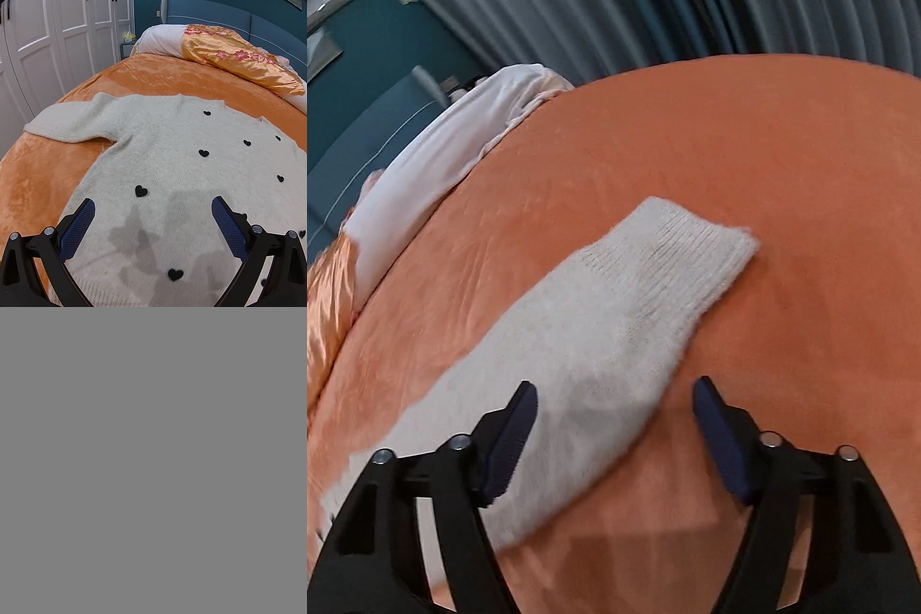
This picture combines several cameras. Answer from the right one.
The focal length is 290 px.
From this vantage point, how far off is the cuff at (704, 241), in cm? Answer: Close to 13.9 centimeters.
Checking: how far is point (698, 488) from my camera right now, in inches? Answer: It's about 3.6 inches away.
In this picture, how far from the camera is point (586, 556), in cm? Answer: Somewhere near 9.0 centimeters.
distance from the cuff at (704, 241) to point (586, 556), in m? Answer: Just about 0.158 meters.
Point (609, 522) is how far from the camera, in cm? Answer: It's about 9.6 centimeters away.
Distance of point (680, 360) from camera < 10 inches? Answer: Yes
